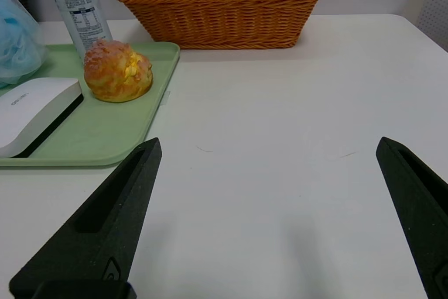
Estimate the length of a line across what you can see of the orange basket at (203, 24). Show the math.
Actual size: about 23.8 cm
Edges: (141, 24), (304, 24)
Size in the image = 304 - 141 = 163 px
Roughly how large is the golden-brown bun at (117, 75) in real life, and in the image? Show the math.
Actual size: about 6.9 cm
Edges: (116, 102), (120, 41)
Size in the image = sqrt((120 - 116)^2 + (102 - 41)^2) = 61 px
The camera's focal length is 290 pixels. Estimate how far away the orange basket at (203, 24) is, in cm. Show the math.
Depth = focal length * actual size / size in the image = 290 * 23.8 / 163 = 42.3 cm
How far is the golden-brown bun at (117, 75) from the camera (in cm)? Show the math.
Depth = focal length * actual size / size in the image = 290 * 6.9 / 61 = 32.8 cm
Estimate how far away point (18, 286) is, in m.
0.06
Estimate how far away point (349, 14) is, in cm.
58.5
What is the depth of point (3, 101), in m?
0.27
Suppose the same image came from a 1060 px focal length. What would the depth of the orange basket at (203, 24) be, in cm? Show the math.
Depth = focal length * actual size / size in the image = 1060 * 23.8 / 163 = 154.8 cm
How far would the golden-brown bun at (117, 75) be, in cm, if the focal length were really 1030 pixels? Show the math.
Depth = focal length * actual size / size in the image = 1030 * 6.9 / 61 = 116.5 cm
